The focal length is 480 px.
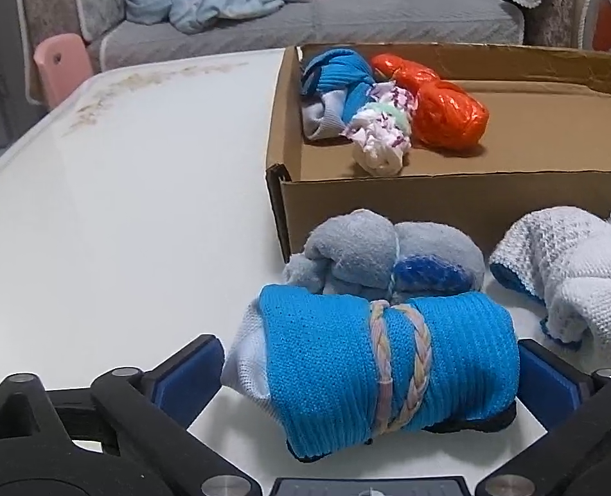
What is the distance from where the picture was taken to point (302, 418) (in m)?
0.12

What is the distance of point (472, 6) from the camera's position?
3.805ft

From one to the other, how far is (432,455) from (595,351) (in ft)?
0.20

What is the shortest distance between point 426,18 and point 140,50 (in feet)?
2.46

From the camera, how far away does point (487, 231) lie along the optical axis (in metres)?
0.20

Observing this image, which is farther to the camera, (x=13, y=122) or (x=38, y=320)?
(x=13, y=122)

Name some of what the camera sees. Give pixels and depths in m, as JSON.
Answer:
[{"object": "grey knit roll", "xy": [597, 289], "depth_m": 0.127}, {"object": "floral roll", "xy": [382, 132], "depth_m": 0.268}, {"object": "blue sock roll", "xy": [379, 366], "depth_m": 0.126}, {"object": "white table", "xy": [83, 219], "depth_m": 0.281}]

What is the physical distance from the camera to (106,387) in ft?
0.31

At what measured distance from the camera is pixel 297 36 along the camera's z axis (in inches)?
44.92

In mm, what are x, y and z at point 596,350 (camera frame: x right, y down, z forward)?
(89, 33, 128)

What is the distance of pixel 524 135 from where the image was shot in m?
0.32

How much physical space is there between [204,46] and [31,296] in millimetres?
1055

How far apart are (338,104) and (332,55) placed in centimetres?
5.4

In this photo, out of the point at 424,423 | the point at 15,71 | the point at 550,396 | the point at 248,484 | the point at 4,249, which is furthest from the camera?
the point at 15,71

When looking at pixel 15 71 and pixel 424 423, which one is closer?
pixel 424 423

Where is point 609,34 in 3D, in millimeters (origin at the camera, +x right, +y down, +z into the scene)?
(1051, -762, 1331)

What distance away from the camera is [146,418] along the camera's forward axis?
3.27 inches

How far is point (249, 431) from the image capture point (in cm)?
15.9
